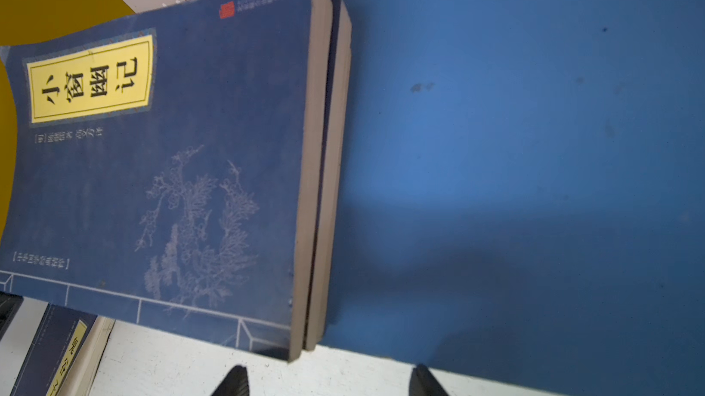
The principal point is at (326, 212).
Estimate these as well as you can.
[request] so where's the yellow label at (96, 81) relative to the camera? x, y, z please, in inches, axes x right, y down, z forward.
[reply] [-4.4, -2.4, 5.5]
